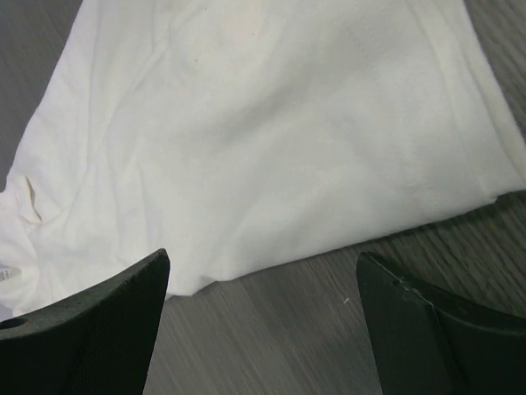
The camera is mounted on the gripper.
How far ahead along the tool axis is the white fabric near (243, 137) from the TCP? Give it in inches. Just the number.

2.2

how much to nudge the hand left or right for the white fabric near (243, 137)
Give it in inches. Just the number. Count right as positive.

-0.5

